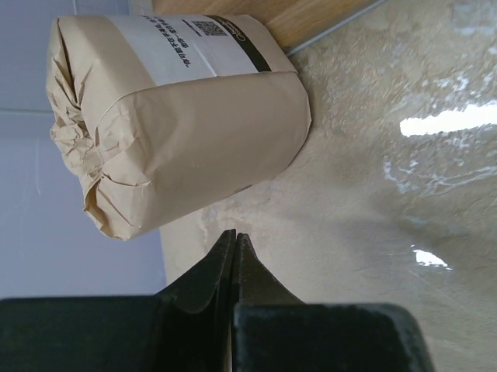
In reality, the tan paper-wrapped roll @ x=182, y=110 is 9.5cm wide.
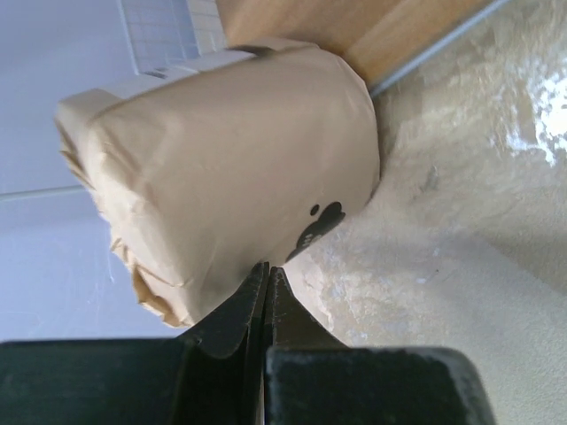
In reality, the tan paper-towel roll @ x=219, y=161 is 11.6cm wide.
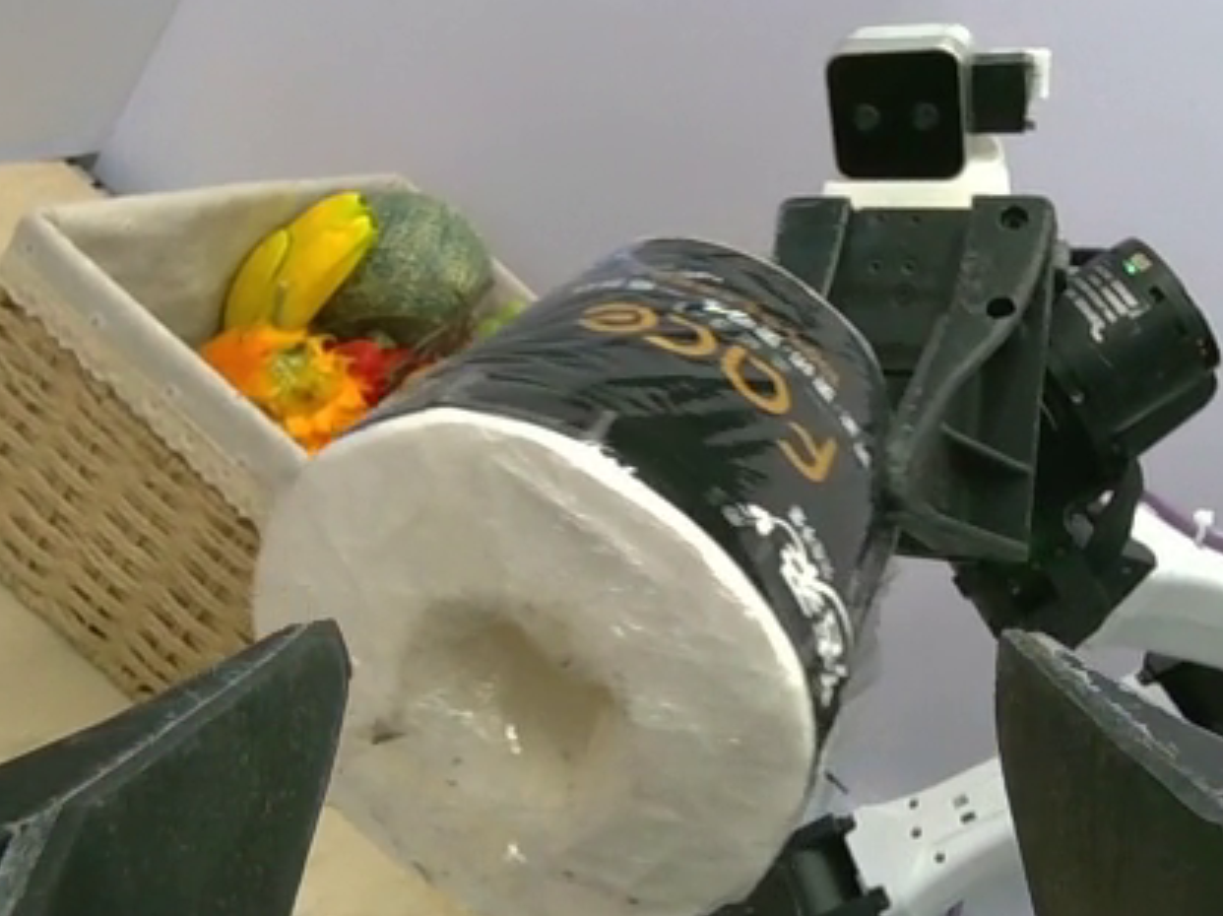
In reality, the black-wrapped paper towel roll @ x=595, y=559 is 12.2cm wide.
